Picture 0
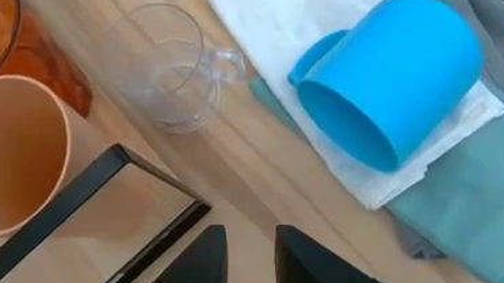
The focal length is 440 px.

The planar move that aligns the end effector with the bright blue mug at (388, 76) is 8.8 centimeters right and 1.6 centimeters up.
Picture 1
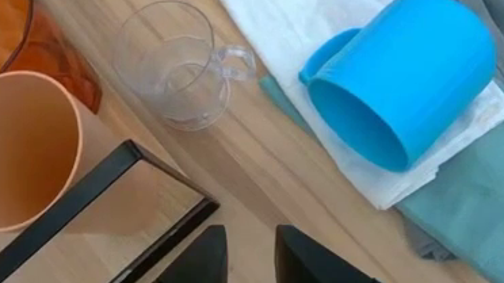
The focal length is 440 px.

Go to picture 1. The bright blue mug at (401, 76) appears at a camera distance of 24.7 centimeters.
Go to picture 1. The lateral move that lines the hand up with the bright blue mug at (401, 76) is 9.5 centimeters right.
